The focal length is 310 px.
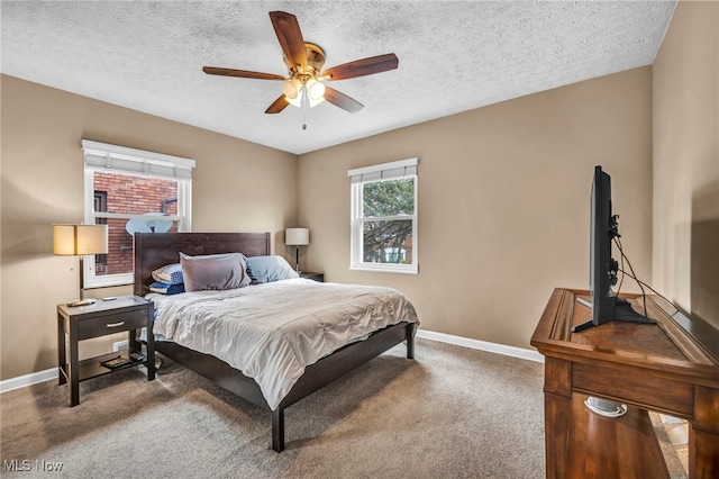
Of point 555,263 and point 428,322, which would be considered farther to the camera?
point 428,322

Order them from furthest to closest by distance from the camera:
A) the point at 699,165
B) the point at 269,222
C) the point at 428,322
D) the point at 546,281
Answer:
1. the point at 269,222
2. the point at 428,322
3. the point at 546,281
4. the point at 699,165

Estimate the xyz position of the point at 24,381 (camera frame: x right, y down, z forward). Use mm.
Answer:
(-2839, 1203, 2635)

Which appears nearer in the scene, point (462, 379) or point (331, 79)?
point (331, 79)

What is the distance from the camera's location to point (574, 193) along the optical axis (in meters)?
2.89

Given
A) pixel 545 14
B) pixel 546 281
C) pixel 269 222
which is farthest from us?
pixel 269 222

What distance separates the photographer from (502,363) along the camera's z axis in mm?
3035

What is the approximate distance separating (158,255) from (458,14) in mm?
3560

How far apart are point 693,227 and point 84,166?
4696 millimetres

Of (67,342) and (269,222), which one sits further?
(269,222)

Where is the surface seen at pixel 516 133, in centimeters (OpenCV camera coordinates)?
(160, -108, 317)

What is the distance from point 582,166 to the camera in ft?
9.34

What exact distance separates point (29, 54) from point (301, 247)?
352 cm

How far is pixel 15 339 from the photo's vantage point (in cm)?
264

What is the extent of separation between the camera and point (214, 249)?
3922 mm

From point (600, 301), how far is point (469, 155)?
8.14 feet

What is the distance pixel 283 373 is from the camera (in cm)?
182

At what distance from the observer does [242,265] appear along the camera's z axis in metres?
3.63

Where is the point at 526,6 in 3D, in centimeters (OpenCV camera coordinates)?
(102, -142, 190)

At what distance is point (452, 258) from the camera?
3.62m

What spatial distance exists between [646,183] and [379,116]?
2.57 metres

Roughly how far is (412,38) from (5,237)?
11.9 ft

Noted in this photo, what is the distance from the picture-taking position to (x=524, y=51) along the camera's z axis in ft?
7.72
